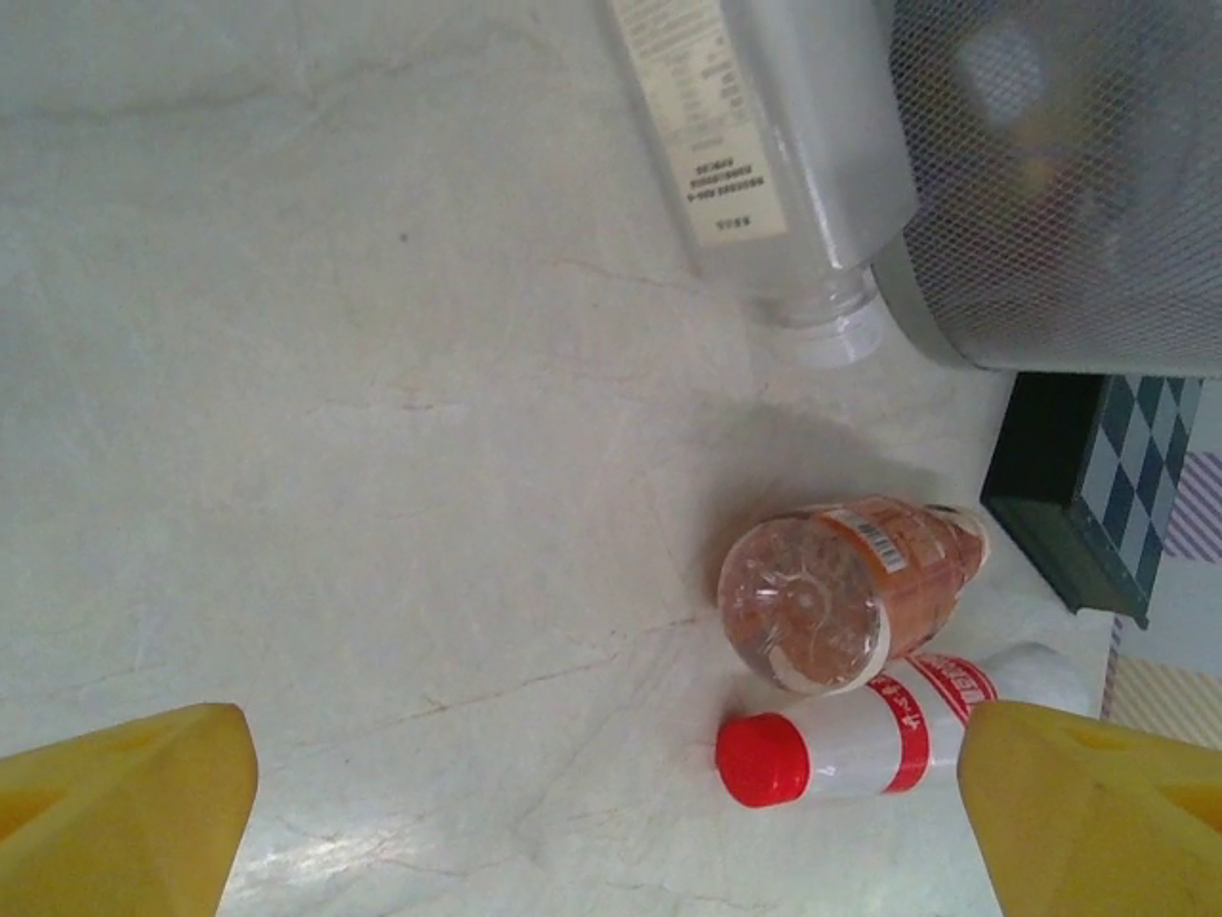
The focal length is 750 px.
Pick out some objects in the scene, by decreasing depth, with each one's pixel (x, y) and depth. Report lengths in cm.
- black checkered box: [1085, 470], 38.2 cm
- white bottle with red cap: [904, 730], 27.9 cm
- metal mesh basket: [1066, 153], 23.4 cm
- clear plastic bottle: [818, 600], 22.8 cm
- clear plastic bottle: [776, 128], 19.3 cm

